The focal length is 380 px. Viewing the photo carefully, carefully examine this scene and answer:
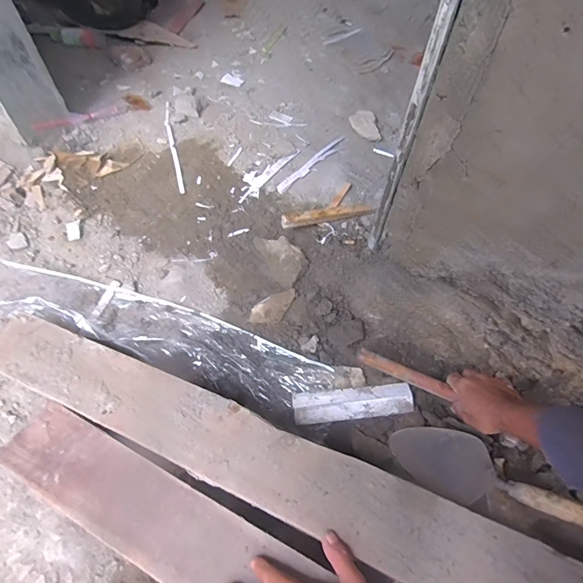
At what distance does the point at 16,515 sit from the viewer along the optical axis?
0.60 metres

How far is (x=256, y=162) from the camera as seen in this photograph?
95.7 cm

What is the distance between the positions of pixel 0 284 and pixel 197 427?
56.7 centimetres

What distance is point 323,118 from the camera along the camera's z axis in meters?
1.11

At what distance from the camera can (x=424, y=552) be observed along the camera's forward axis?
1.562ft

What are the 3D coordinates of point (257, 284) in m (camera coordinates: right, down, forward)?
(-0.073, -0.015, 0.805)

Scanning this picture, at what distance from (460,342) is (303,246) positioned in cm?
36.7

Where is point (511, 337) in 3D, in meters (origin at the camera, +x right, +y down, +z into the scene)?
(0.365, 0.076, 0.627)

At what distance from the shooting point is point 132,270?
0.83m

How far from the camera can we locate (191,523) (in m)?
0.52

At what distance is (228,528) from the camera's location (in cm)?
51.4

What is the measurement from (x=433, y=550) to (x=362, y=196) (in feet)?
2.29

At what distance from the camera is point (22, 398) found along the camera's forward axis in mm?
702

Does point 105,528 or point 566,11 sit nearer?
point 566,11

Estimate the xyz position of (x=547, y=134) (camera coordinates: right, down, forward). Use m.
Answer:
(0.253, -0.155, 0.374)

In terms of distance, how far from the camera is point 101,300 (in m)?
0.79

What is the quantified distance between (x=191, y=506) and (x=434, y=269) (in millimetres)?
498

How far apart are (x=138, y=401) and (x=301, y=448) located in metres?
0.27

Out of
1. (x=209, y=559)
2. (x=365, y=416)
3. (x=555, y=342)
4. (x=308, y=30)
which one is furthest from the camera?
(x=308, y=30)

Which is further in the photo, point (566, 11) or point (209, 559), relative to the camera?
point (209, 559)

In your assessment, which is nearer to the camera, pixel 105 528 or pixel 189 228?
pixel 105 528

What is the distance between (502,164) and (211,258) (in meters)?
0.58

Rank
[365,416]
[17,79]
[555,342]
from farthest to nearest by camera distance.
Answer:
[17,79]
[365,416]
[555,342]
